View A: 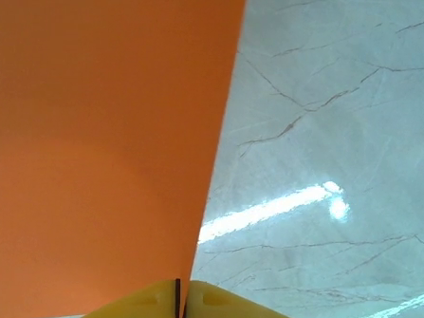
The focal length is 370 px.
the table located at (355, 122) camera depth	170 millimeters
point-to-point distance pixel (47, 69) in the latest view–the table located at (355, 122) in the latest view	131 millimeters
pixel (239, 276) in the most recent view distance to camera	181 millimeters
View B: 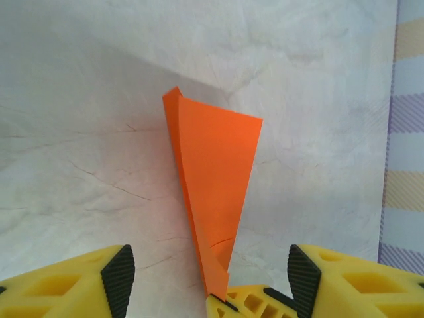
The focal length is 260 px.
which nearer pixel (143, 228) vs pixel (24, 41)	Pixel (24, 41)
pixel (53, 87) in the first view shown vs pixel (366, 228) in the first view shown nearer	Pixel (53, 87) in the first view shown
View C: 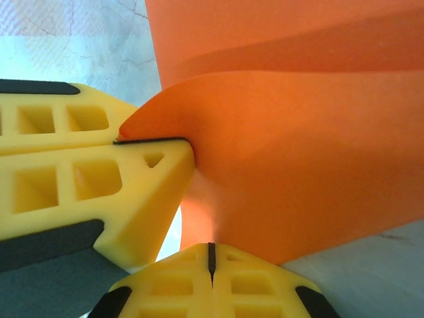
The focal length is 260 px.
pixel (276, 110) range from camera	56 millimeters
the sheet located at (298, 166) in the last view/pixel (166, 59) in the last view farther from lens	Pixel (166, 59) in the last view
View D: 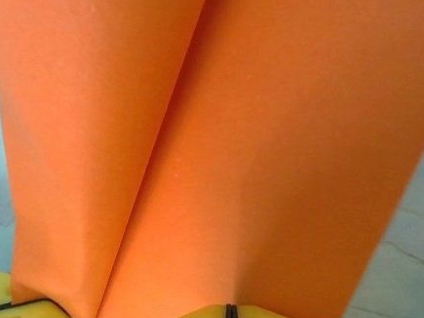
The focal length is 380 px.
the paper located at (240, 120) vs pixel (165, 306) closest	The paper located at (240, 120)
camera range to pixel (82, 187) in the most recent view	86 millimeters
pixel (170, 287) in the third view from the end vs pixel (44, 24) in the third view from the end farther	Pixel (170, 287) in the third view from the end
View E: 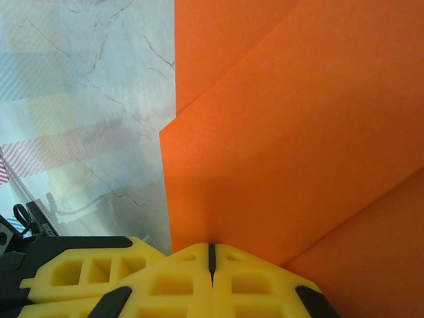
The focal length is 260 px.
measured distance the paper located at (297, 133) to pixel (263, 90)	13 millimeters
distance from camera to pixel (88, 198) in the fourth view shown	88 millimeters
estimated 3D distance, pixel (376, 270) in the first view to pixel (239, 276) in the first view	71 millimeters
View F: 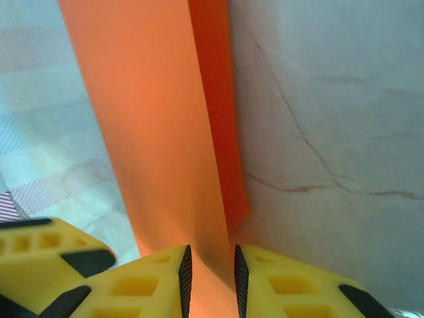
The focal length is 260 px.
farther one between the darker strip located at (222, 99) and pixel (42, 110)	Pixel (42, 110)
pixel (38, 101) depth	207 millimeters
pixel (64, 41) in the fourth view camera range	69 millimeters
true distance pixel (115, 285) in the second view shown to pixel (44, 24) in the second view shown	142 millimeters
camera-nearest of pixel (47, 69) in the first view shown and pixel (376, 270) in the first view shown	Pixel (47, 69) in the first view shown
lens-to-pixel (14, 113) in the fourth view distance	87 millimeters
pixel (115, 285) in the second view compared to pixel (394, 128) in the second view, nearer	Pixel (115, 285) in the second view
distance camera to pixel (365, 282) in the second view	69 millimeters
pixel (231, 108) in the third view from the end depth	77 millimeters
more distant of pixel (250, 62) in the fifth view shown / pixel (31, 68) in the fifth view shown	Pixel (31, 68) in the fifth view shown
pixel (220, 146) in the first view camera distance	161 millimeters
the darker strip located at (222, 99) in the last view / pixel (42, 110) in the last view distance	192 millimeters
